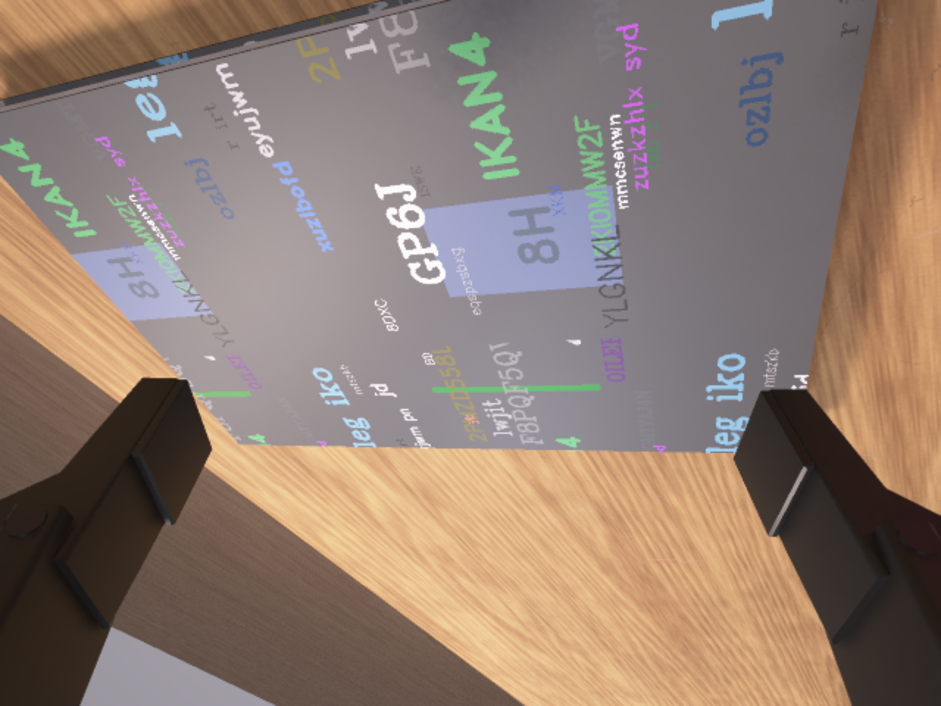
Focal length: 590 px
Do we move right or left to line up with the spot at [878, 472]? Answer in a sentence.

To bring the tool in line with the spot at [878, 472], nudge it right.

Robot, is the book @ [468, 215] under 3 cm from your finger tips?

no

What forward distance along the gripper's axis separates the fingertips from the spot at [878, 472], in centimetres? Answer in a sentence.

The forward offset of the spot at [878, 472] from the gripper's fingertips along the gripper's pointing direction is 4.9 cm.

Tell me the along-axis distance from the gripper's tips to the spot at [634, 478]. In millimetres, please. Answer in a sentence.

Measured along the approach axis, the fingertips are short of the spot at [634, 478] by 67 mm.

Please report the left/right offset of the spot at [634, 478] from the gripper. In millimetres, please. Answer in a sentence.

With respect to the gripper tips, the lateral displacement of the spot at [634, 478] is 58 mm to the right.

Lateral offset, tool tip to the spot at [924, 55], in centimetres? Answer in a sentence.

The left-right offset of the spot at [924, 55] with respect to the end effector is 7.9 cm to the right.

